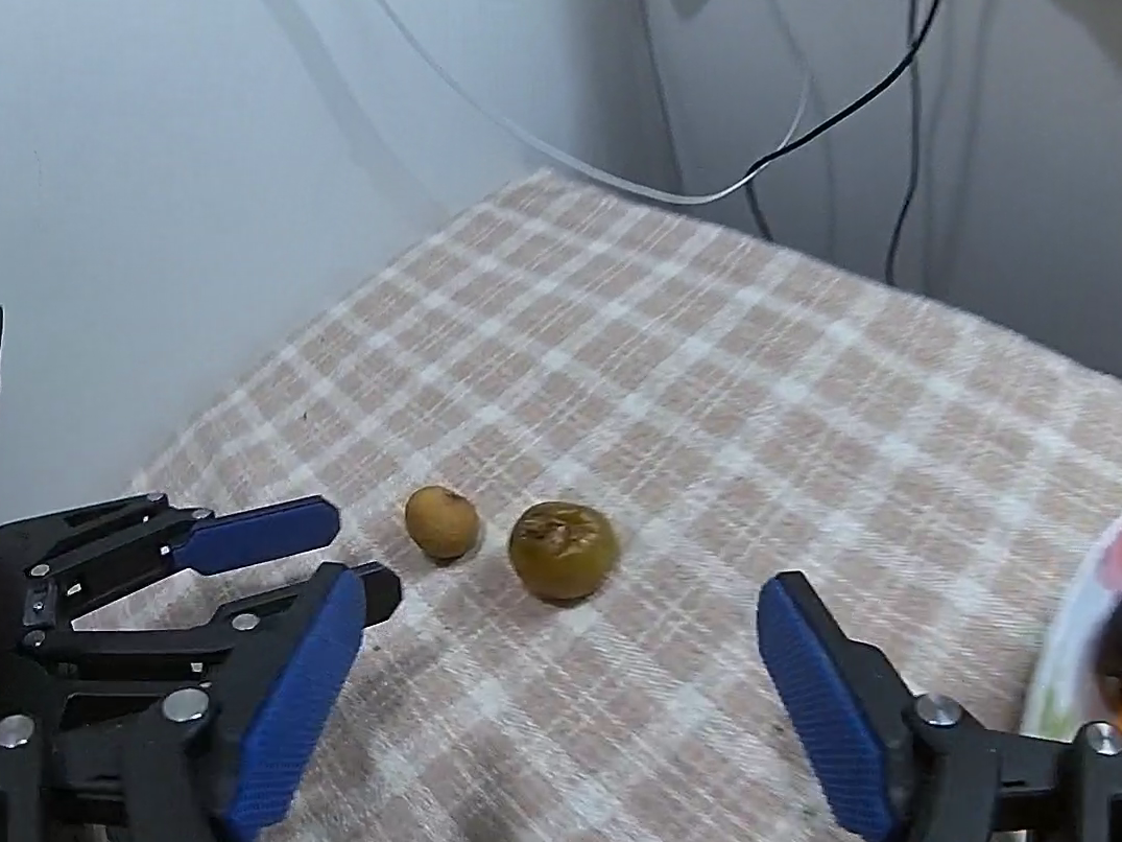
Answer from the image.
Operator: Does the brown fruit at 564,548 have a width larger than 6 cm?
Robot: no
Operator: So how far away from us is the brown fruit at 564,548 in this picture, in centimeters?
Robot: about 19.5 cm
